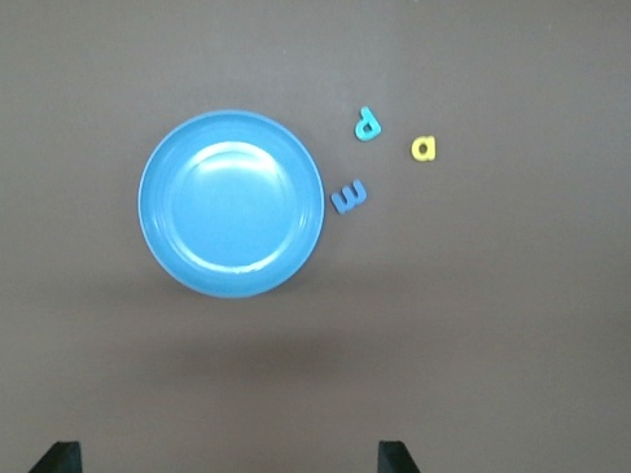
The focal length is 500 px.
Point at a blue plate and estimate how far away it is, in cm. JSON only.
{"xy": [231, 201], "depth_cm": 55.2}
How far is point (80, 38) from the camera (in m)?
0.53
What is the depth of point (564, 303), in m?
0.58
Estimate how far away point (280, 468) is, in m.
0.61
